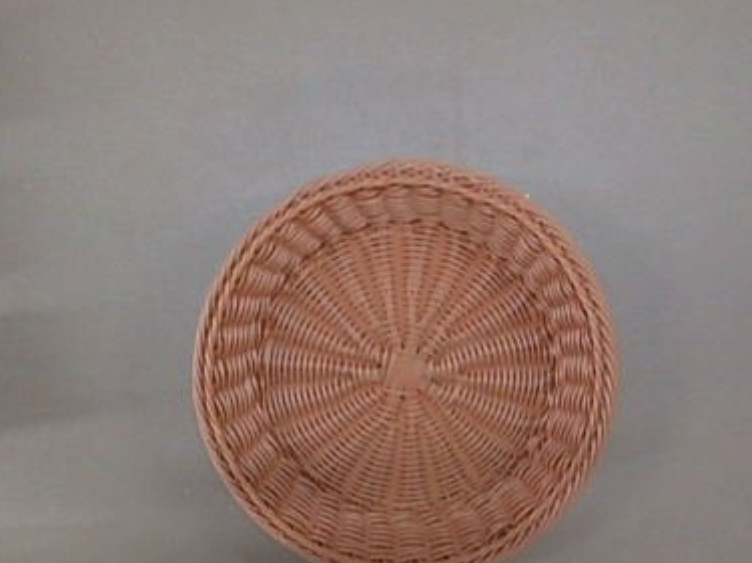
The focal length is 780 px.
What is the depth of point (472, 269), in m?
0.571
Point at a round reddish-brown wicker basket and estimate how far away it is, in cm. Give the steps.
Position in the image: (404, 371)
Opposite edges: (257, 519), (553, 223)
Size in pixels = √((553 - 257)² + (519 - 223)²) = 419 px
Actual size ≈ 29.1 cm
Depth = focal length × actual size / size in pixels = 780 × 29.1 / 419 = 54.2 cm
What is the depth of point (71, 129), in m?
0.564
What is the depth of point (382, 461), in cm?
59.0
